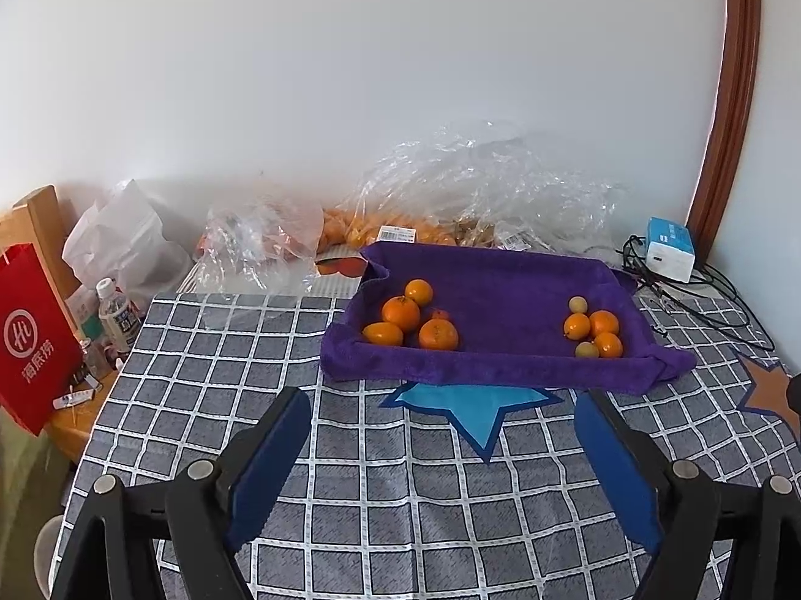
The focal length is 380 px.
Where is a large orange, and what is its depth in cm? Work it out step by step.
Position in the image: (399, 311)
Edge pixels: (384, 303), (420, 322)
Size in pixels = √((420 - 384)² + (322 - 303)²) = 41 px
Physical size ≈ 4.3 cm
Depth = focal length · physical size / size in pixels = 380 · 4.3 / 41 = 39.9 cm
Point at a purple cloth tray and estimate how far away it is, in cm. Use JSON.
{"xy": [504, 300], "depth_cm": 48.1}
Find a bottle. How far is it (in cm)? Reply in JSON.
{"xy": [120, 319], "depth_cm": 40.2}
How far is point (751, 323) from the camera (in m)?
0.498
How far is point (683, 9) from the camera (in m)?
0.448
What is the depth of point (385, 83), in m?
0.525
